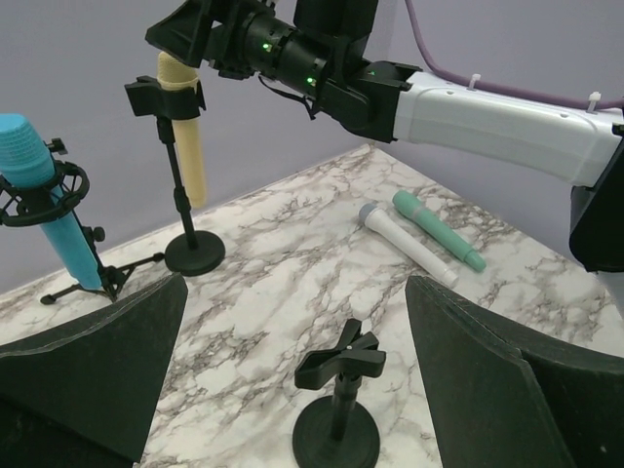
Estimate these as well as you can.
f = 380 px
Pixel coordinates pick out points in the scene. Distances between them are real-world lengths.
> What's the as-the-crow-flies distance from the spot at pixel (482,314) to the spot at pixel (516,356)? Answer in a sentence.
The distance is about 1.1 inches.
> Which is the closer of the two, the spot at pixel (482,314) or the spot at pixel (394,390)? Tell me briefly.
Should be the spot at pixel (482,314).
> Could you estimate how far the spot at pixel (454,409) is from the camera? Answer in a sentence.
Its depth is about 4.0 inches.
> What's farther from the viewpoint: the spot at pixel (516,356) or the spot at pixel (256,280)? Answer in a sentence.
The spot at pixel (256,280) sits farther back.
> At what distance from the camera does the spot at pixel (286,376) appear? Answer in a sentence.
The spot at pixel (286,376) sits about 21.4 inches away.
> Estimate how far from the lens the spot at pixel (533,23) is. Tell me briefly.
26.0 inches, roughly.
